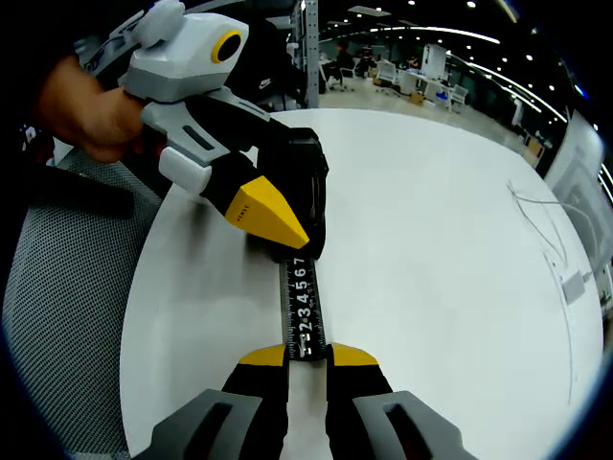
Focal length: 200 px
Operator: Tell which is farther away: the spot at (332,73) or the spot at (411,384).
Robot: spot at (332,73)
Operator: Which is at a greater distance from the camera, the spot at (229,359) or the spot at (388,274)?
Robot: spot at (388,274)
Operator: Any idea how far the spot at (381,92) is from the spot at (411,384)? Answer in cm. Just the number.
Robot: 447
Operator: Depth comparison between the spot at (300,411) and the spot at (381,92): which is farther?
Robot: spot at (381,92)
Operator: Camera-to-spot at (440,385) range? Answer in cm. Just the number.
Robot: 10
Operator: Can you measure the spot at (440,385) to the spot at (300,411)? Answer in cm. Just the number.
Robot: 10
